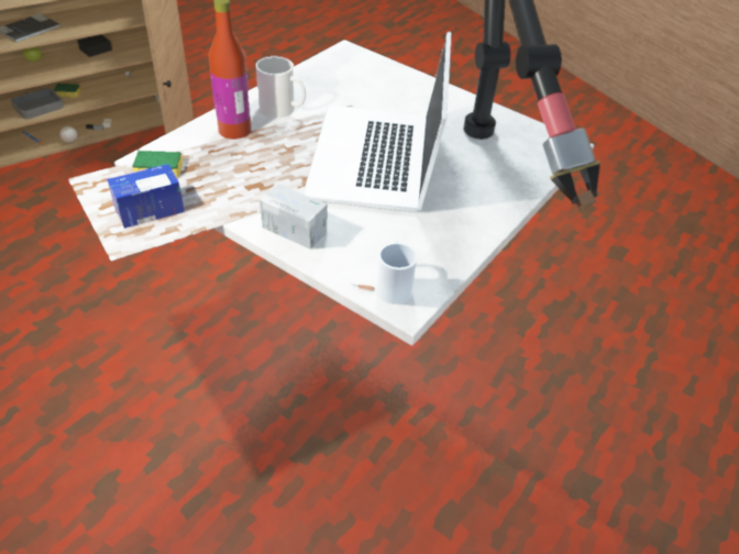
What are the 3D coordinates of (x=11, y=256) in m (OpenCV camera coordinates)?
(-1.275, -0.073, 2.562)

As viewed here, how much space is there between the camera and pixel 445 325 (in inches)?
95.40

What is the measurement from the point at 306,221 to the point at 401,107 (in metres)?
0.576

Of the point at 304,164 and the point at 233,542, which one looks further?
the point at 233,542

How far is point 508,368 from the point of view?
2.300 m

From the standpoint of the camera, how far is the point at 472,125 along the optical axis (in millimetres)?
1634

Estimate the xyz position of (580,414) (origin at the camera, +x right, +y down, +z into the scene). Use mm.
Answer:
(671, 439, 2180)

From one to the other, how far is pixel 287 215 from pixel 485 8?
64.0 centimetres

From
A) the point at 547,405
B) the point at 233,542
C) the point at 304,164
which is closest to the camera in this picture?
the point at 304,164

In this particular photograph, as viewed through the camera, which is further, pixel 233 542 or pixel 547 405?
pixel 547 405

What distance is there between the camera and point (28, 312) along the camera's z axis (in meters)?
2.379

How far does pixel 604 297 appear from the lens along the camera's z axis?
2.561 metres

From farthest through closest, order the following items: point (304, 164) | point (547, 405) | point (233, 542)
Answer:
1. point (547, 405)
2. point (233, 542)
3. point (304, 164)

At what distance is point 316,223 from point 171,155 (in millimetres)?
386

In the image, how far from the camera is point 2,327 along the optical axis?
2.331 metres

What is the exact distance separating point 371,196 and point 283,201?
0.208m

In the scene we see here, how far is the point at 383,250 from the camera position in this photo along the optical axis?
123.4 cm

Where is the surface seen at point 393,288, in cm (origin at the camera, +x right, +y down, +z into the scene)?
(4.2, 2.0, 122.7)

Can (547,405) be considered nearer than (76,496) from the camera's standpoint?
No

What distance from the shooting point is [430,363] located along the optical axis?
230.2cm

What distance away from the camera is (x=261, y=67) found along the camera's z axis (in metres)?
1.644

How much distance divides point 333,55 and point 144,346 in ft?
3.654

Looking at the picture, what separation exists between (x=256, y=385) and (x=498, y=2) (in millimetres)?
1340
